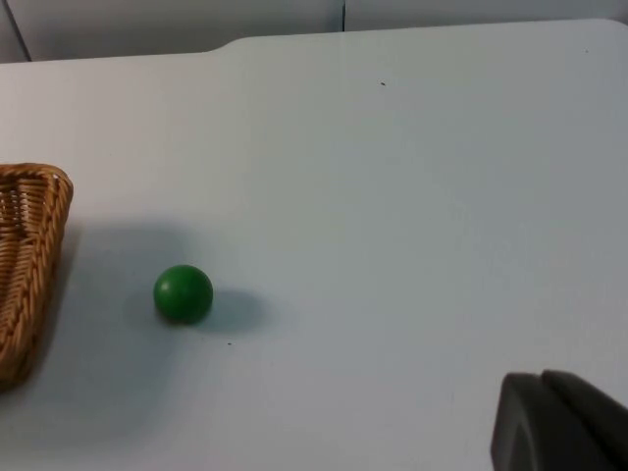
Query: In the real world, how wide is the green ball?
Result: 4.3 centimeters
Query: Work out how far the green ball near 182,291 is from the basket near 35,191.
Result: 15.8 centimeters
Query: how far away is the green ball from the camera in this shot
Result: 44.3 centimeters
